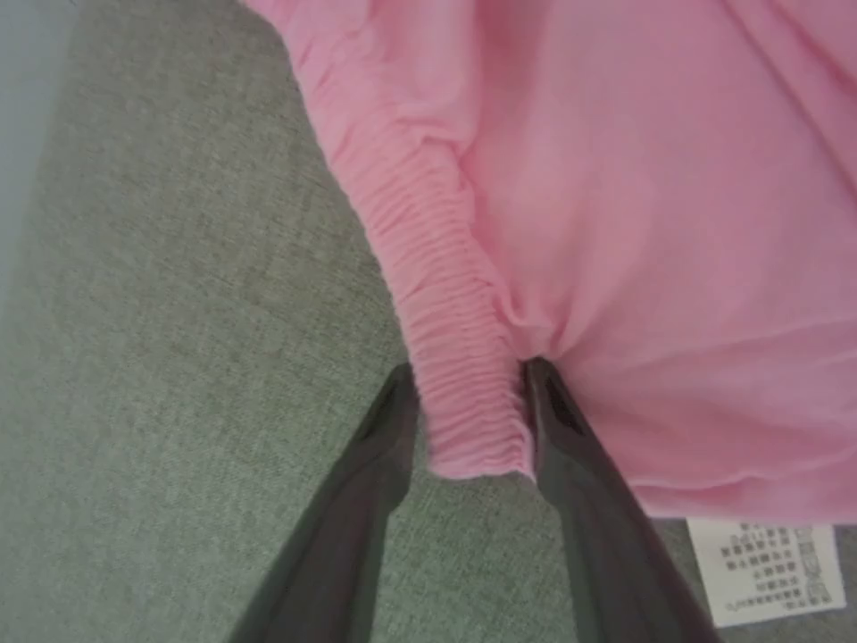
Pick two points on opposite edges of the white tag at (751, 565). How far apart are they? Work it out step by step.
Physical size ≈ 2.6 cm
Opposite edges: (701, 574), (836, 552)
Size in the image = √((836 − 701)² + (574 − 552)²) = 137 px
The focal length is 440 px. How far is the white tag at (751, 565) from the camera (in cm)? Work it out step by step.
Distance from the camera = focal length × physical size / size in the image = 440 × 2.6 / 137 = 8.4 cm
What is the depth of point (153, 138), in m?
0.12
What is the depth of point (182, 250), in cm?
11.7
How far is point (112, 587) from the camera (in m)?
0.13
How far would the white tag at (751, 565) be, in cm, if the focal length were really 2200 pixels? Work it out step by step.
Distance from the camera = focal length × physical size / size in the image = 2200 × 2.6 / 137 = 41.8 cm
